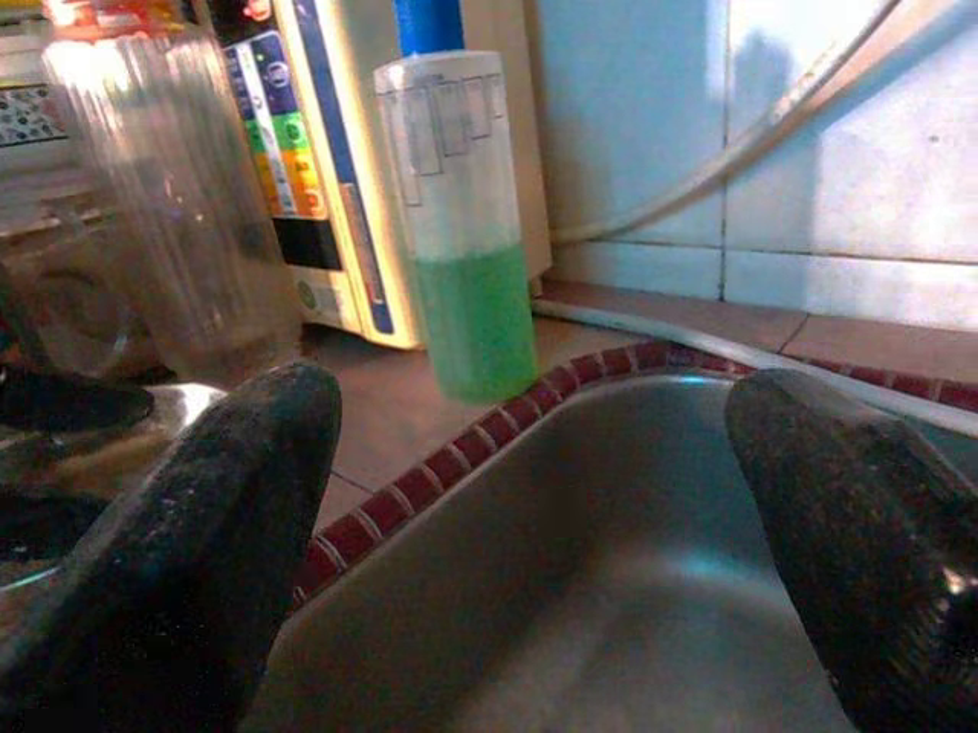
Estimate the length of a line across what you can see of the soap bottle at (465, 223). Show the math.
True size ≈ 6.1 cm
Edges: (401, 231), (519, 217)
Size in pixels = √((519 - 401)² + (231 - 217)²) = 119 px
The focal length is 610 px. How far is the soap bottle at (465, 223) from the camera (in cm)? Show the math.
Distance from the camera = focal length · true size / size in pixels = 610 · 6.1 / 119 = 31.3 cm
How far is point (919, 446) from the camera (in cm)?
6.8
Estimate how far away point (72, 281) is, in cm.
38.6
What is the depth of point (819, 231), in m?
0.366
